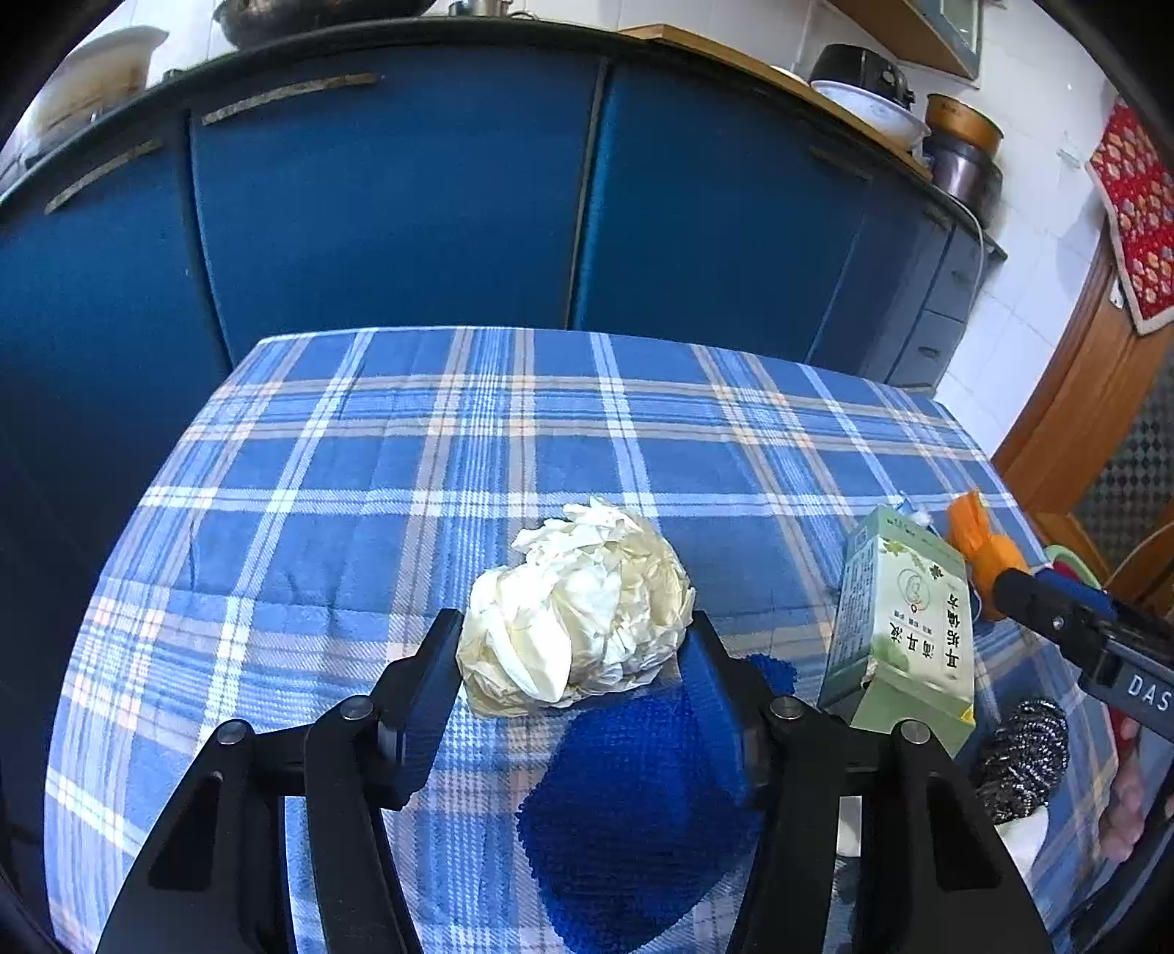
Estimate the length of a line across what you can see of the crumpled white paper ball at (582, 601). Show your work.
Actual size ≈ 5.5 cm
Edge pixels: (462, 633), (686, 574)
Size in the image = sqrt((686 - 462)^2 + (633 - 574)^2) = 232 px
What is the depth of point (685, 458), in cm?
20.3
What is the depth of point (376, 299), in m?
0.374
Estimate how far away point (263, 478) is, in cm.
16.7
